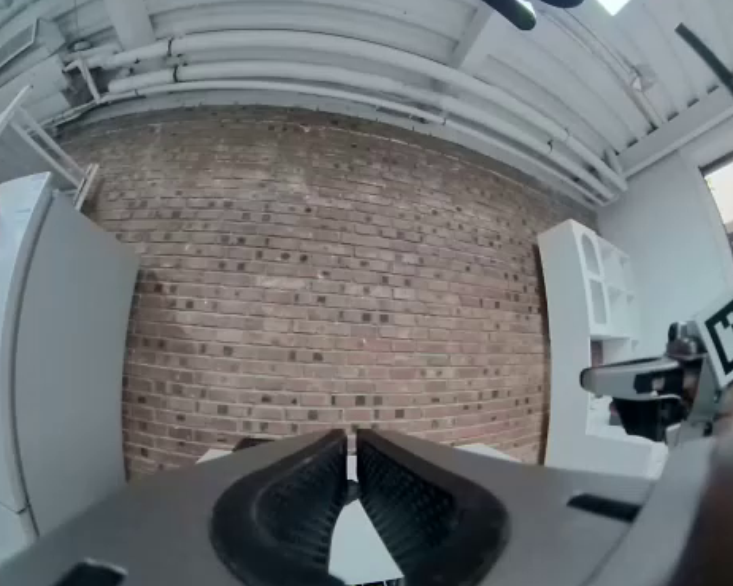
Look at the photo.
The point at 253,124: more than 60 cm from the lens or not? yes
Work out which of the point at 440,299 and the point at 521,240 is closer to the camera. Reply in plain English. That would be the point at 440,299.
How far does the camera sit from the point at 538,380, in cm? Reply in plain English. 120.5 cm, roughly.
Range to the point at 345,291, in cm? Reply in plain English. That's 101.4 cm.
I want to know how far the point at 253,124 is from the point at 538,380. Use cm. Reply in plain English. About 217.9 cm apart.
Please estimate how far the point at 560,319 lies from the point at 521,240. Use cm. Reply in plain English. About 54.6 cm.
